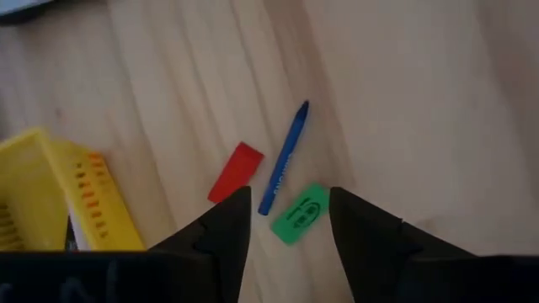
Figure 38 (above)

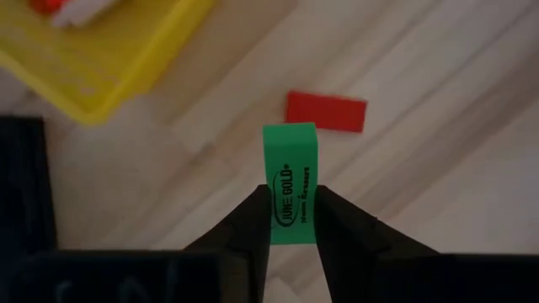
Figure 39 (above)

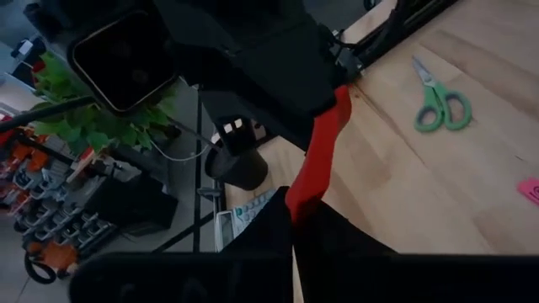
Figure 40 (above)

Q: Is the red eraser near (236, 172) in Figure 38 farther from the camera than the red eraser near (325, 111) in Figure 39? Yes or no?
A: Yes
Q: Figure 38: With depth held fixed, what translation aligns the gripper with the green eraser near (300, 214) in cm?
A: Right 1.1 centimeters, down 5.4 centimeters
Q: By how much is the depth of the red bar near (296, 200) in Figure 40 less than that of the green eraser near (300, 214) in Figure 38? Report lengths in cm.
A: 11.3 centimeters
